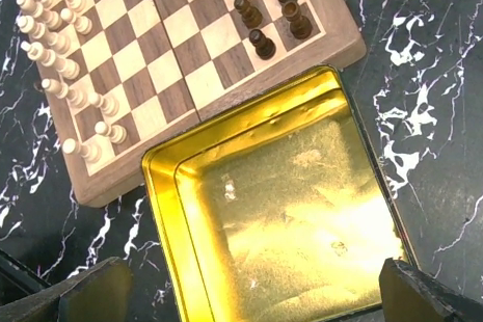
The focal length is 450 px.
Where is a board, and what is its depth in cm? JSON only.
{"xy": [166, 57], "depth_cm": 39.3}
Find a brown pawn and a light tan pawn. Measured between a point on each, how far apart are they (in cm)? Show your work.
Brown pawn: pixel (264, 45), depth: about 34.4 cm
Light tan pawn: pixel (89, 153), depth: about 39.9 cm
Offset in the image plane: about 17.3 cm
Depth offset = 39.9 - 34.4 = 5.5 cm
Distance = sqrt(offset in the image plane^2 + depth offset^2) = sqrt(17.3^2 + 5.5^2) = 18.2 cm
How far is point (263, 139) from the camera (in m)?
0.375
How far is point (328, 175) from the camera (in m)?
0.353
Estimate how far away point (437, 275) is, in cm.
32.2
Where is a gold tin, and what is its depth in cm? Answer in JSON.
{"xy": [276, 225], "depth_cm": 36.4}
